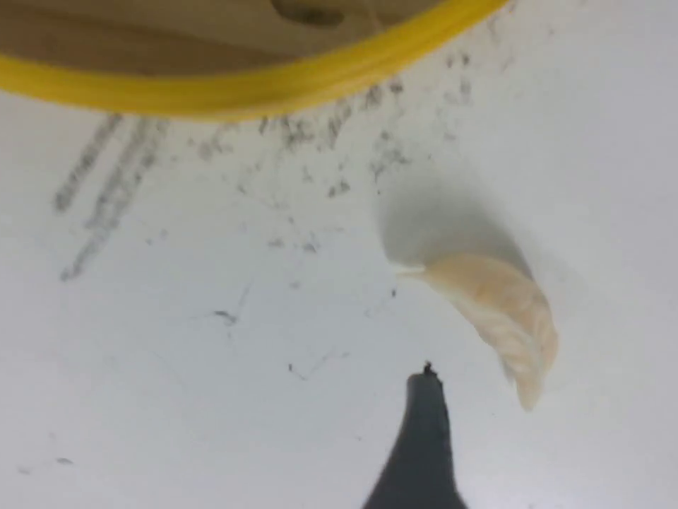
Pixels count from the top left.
**Question:** how far away is the point at 272,408 from the camera in this shot
Give it in centimetres. Number only.
**Answer:** 20.5

**Question:** What depth does the camera see the point at 275,288 at (centimetres)? Number only.
**Answer:** 20.0

**Question:** At what distance from the camera does the point at 294,358 appear (centimetres)? Number only.
**Answer:** 20.3

